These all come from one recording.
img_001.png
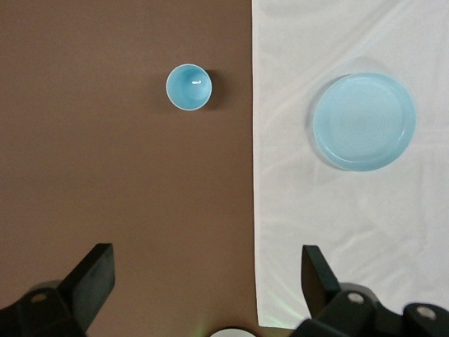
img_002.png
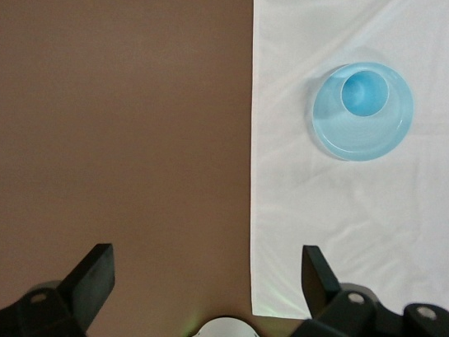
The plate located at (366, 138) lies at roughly 0.606 m from the camera.
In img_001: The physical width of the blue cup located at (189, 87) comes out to 0.085 m.
